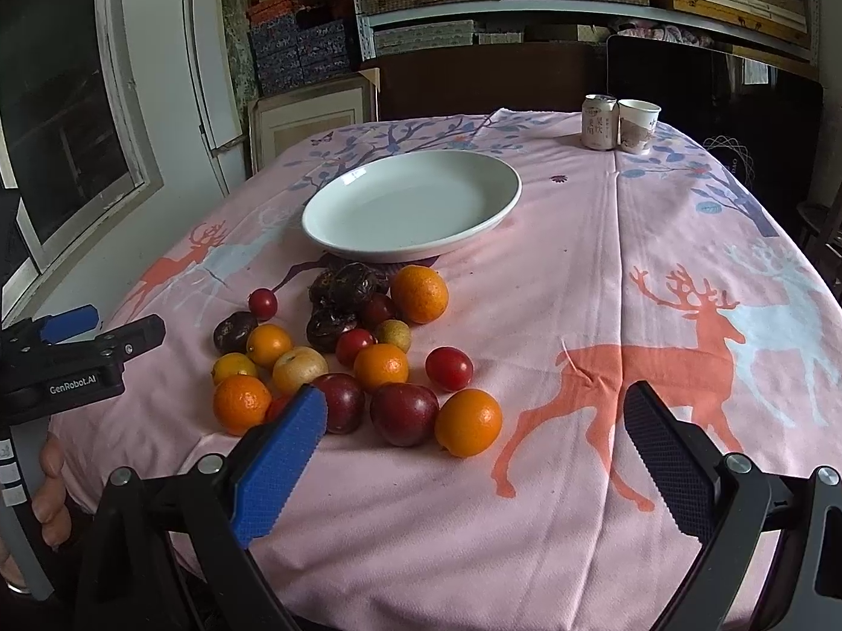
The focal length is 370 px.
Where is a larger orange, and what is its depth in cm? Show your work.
Position in the image: (418, 292)
Opposite edges: (389, 295), (449, 295)
Size in the image = 449 - 389 = 60 px
True size ≈ 4.5 cm
Distance from the camera = focal length × true size / size in the image = 370 × 4.5 / 60 = 27.8 cm
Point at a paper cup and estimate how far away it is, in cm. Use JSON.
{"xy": [639, 123], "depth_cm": 52.2}
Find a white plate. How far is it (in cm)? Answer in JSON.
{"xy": [414, 202], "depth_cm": 45.1}
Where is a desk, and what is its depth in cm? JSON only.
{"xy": [595, 292], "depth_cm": 30.4}
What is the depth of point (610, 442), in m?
0.19
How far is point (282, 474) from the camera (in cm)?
7.7
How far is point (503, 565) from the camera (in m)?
0.14
